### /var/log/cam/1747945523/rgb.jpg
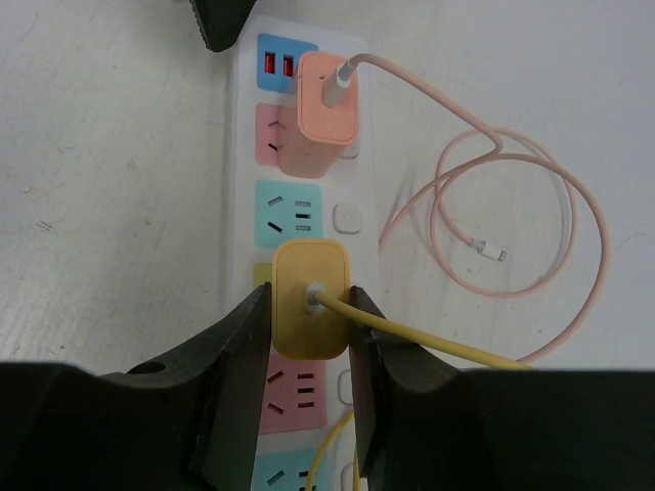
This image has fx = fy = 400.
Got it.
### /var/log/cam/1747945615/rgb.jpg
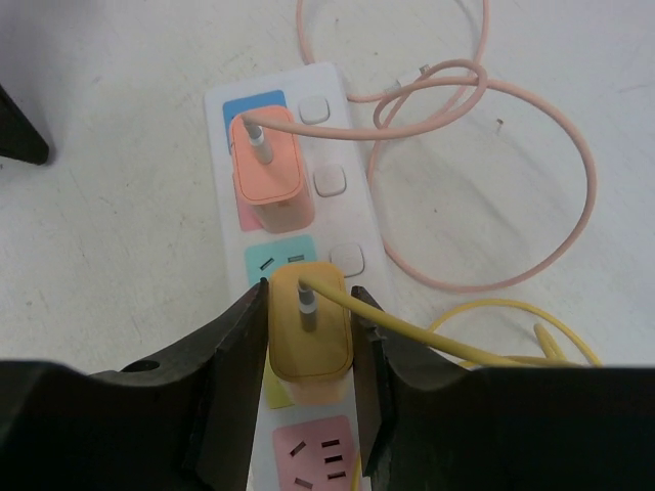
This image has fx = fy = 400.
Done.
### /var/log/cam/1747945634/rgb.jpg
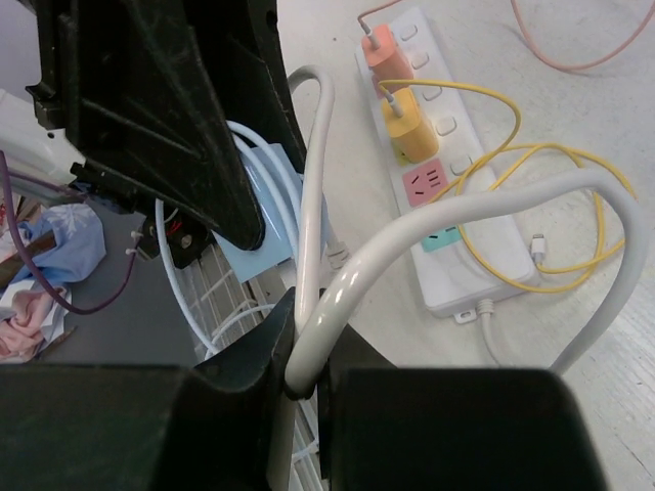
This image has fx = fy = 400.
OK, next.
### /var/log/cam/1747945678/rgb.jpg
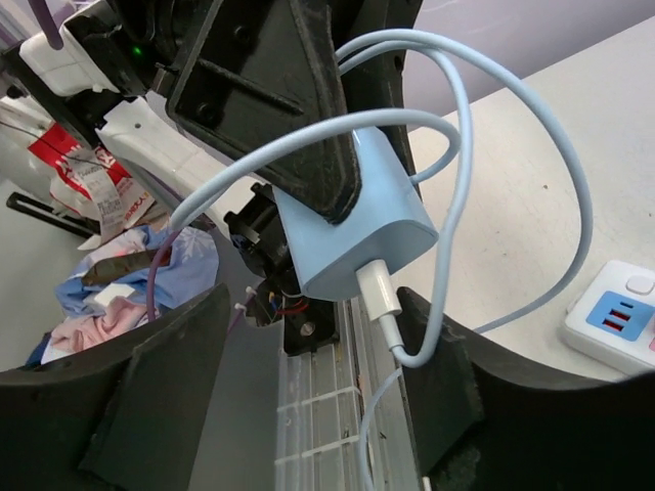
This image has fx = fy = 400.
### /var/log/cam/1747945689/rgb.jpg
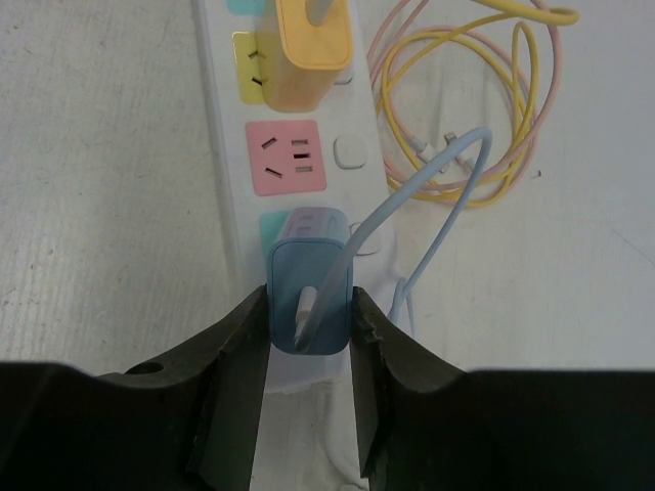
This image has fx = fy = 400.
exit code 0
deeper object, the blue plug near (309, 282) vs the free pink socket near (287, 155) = the free pink socket
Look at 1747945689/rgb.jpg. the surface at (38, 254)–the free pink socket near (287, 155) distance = 118 mm
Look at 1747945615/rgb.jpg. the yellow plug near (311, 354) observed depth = 133 mm
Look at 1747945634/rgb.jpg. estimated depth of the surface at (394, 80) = 348 mm
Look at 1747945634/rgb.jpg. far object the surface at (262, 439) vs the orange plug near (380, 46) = the orange plug near (380, 46)
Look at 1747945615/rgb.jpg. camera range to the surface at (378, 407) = 79 mm
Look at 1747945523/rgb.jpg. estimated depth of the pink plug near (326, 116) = 167 mm
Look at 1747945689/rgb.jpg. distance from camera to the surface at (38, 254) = 174 mm
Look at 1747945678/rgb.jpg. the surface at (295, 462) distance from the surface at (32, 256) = 1812 mm
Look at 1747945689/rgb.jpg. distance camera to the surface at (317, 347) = 135 mm
